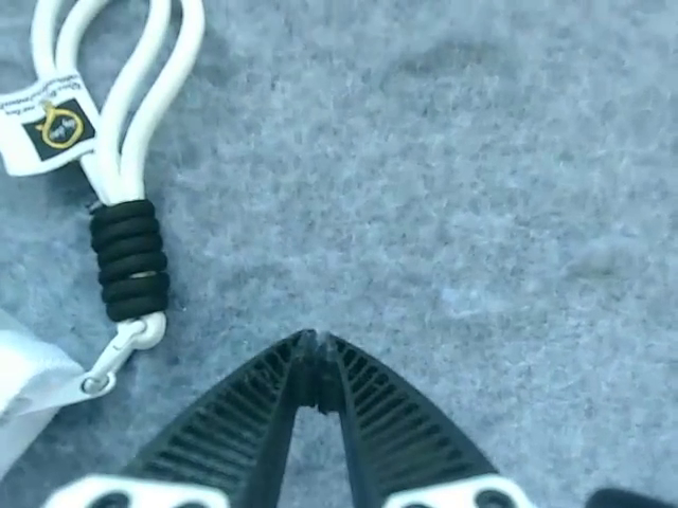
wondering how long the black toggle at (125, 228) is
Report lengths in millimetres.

30 mm

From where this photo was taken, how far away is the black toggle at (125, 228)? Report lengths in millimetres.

128 mm

